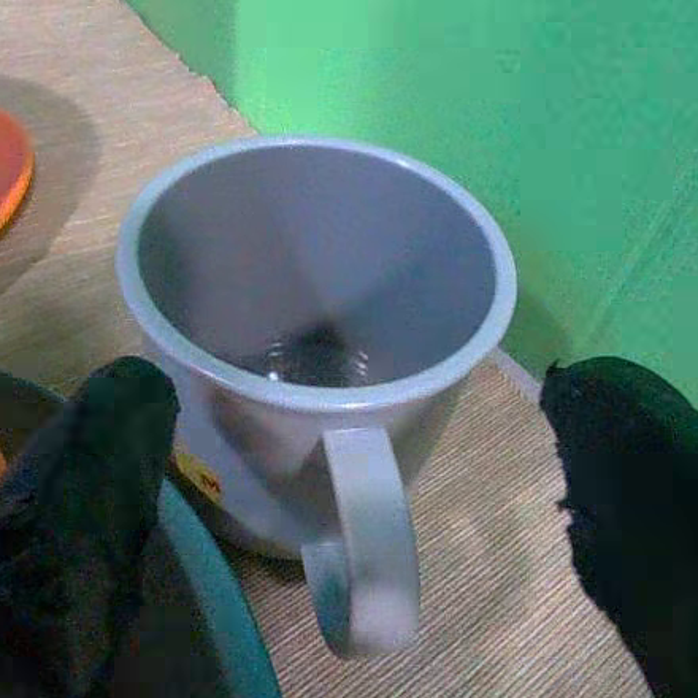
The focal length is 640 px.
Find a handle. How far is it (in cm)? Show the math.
Pixel: (360, 571)
Edges: (344, 431), (370, 653)
Apparent size = sqrt((370 - 344)**2 + (653 - 431)**2) = 224 px
True size ~ 3.9 cm
Distance from the camera = focal length * true size / apparent size = 640 * 3.9 / 224 = 11.1 cm
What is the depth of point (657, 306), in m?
0.185
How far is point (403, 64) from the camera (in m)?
0.240
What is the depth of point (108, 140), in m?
0.304
